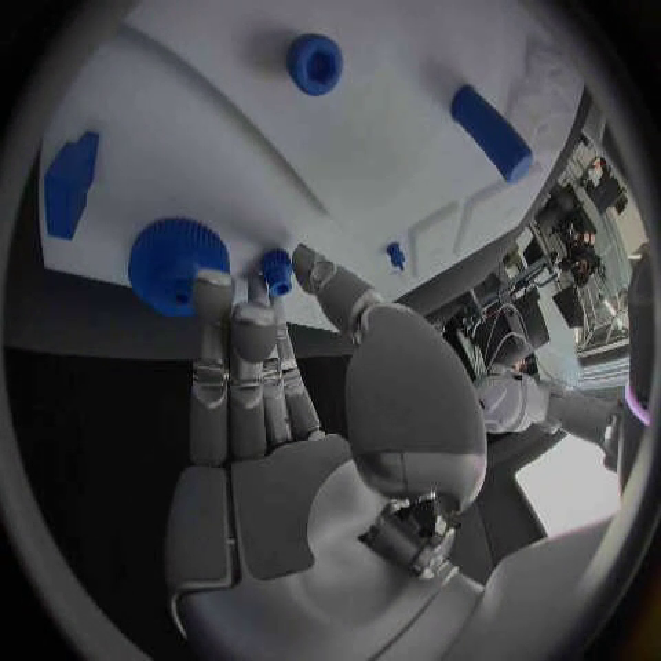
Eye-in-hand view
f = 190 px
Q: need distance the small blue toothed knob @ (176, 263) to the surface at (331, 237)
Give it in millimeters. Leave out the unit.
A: 97
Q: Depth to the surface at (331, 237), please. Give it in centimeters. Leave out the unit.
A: 12.5
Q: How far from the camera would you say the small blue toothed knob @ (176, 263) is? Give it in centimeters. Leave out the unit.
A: 6.9
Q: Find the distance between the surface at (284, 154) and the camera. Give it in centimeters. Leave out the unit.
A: 5.8
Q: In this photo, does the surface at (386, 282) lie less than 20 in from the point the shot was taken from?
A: yep
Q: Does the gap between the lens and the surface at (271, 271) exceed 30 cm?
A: nope
